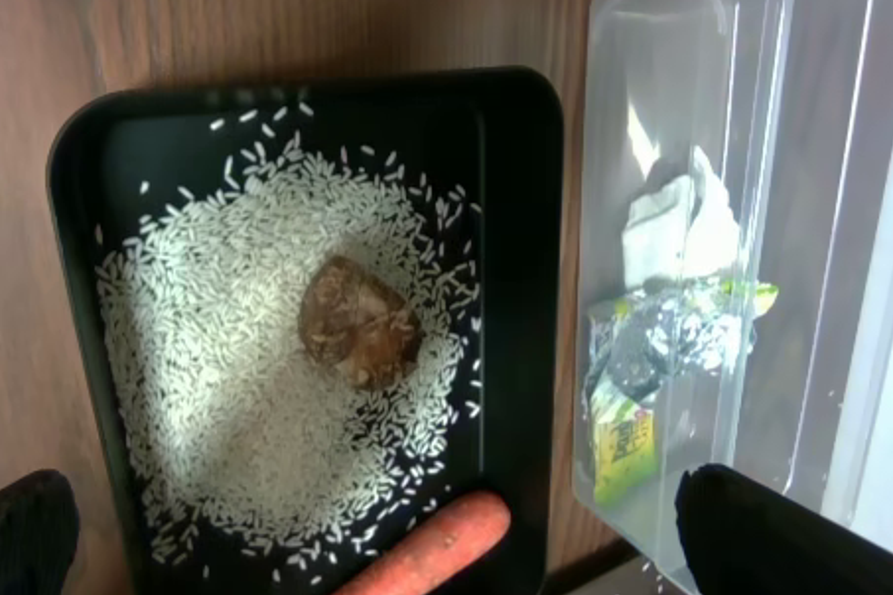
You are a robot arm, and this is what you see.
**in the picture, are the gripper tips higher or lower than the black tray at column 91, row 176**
lower

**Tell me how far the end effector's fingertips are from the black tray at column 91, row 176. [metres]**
0.163m

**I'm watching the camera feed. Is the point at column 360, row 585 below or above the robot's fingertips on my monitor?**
below

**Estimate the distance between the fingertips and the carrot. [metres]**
0.237m

